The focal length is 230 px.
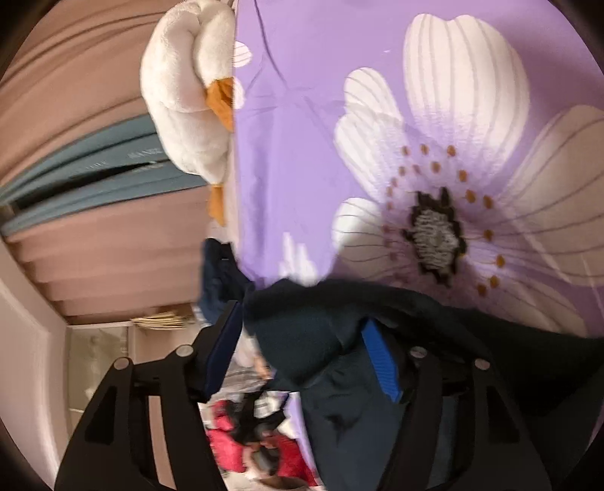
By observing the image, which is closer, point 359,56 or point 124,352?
point 359,56

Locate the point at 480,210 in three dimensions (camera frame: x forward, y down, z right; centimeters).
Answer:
(8.3, -1.7, 8.2)

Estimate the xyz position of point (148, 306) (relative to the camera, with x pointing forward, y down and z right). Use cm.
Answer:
(150.9, 47.9, -123.9)

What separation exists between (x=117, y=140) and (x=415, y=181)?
3.881ft

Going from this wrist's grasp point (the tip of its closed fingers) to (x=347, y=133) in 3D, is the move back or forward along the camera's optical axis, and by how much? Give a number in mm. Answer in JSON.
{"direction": "forward", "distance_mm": 41}

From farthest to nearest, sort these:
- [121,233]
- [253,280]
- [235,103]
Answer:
[121,233]
[253,280]
[235,103]

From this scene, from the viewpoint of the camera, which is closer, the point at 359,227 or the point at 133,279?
the point at 359,227

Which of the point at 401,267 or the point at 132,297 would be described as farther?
the point at 132,297

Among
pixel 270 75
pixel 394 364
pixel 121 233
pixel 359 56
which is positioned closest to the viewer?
pixel 394 364

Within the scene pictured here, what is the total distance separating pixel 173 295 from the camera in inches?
61.11

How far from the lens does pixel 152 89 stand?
0.965 feet

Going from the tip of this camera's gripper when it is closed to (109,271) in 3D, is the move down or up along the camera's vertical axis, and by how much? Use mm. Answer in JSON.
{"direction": "down", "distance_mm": 131}

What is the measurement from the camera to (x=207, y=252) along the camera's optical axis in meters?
0.666

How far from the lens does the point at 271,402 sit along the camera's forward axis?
2.636ft

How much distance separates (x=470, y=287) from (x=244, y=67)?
14.93 inches

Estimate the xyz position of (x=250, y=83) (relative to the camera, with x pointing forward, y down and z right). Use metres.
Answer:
(0.279, -0.244, -0.078)

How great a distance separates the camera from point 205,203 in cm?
120.2

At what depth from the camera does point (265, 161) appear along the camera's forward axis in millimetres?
370

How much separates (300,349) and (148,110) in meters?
1.102

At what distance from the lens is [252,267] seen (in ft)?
1.832

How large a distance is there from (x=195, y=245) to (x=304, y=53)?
1.375 metres

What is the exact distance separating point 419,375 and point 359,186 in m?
0.144

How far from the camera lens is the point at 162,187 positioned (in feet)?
3.295

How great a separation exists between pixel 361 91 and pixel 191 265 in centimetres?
156.8

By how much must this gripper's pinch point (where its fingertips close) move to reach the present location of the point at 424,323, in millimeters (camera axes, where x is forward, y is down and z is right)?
(-31, 1, 58)

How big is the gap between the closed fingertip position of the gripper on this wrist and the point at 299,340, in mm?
34

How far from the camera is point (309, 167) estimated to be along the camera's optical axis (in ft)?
0.824
